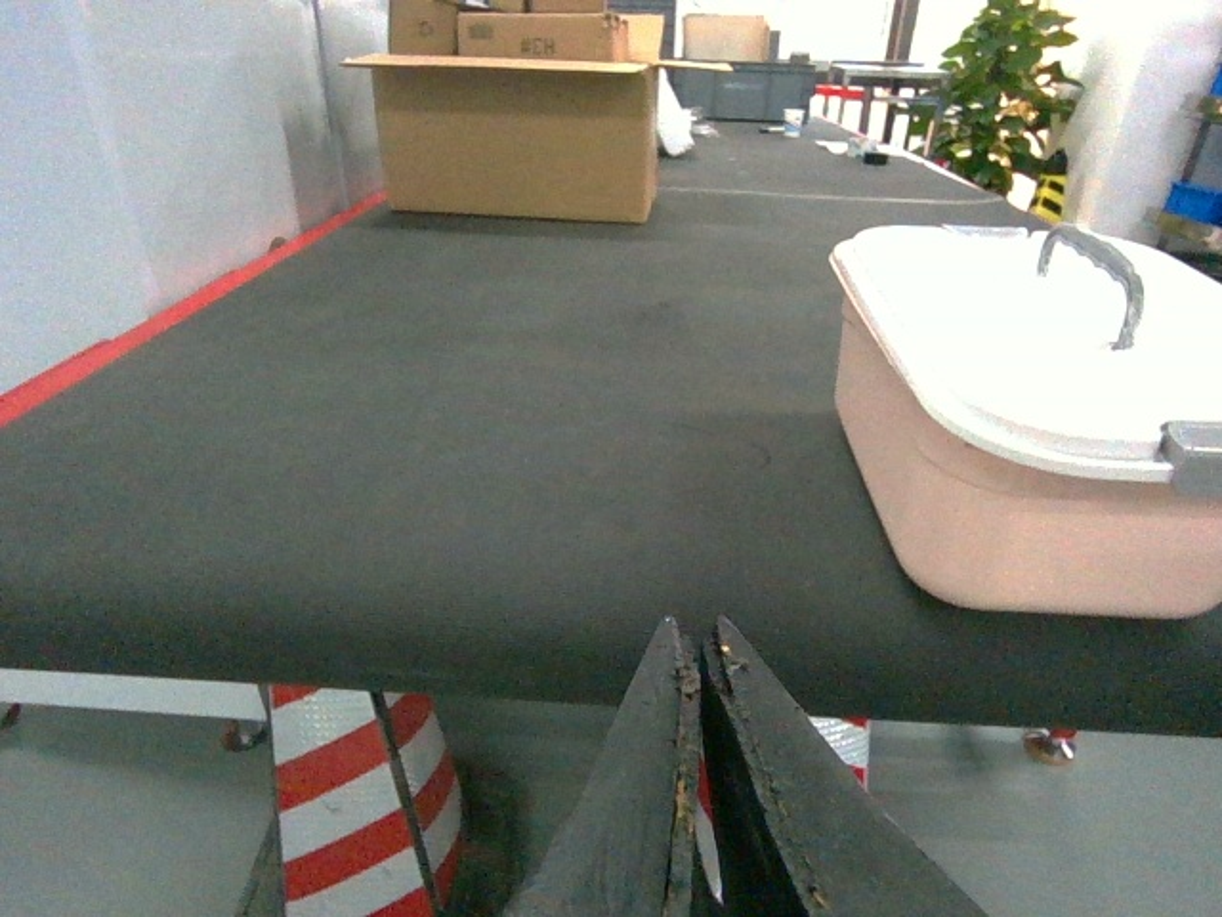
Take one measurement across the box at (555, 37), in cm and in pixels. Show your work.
Real size ~ 27.2 cm
Endpoints: (459, 37), (627, 37)
Size in pixels = 627 - 459 = 168 px
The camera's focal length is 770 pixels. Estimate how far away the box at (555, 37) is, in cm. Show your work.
Depth = focal length * real size / size in pixels = 770 * 27.2 / 168 = 124.7 cm
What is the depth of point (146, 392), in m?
0.707
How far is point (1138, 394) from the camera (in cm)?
36.6
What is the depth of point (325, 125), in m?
1.329
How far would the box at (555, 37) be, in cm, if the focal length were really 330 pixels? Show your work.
Depth = focal length * real size / size in pixels = 330 * 27.2 / 168 = 53.4 cm
